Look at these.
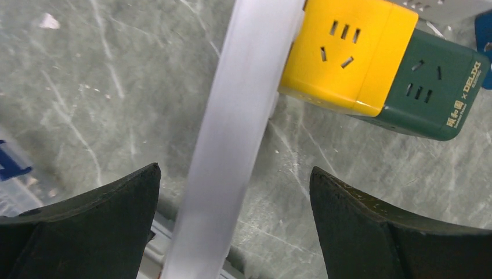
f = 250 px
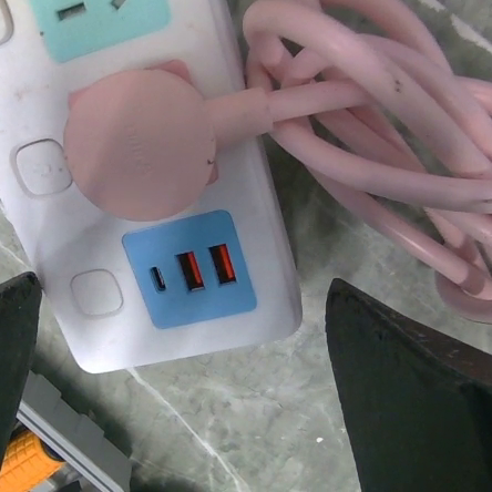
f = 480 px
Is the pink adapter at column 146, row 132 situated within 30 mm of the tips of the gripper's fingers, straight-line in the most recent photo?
no
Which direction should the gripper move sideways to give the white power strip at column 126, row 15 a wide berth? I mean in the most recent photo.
right
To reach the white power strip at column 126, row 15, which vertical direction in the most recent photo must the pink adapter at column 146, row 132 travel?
up
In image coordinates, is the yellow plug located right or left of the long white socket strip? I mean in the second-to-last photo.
right
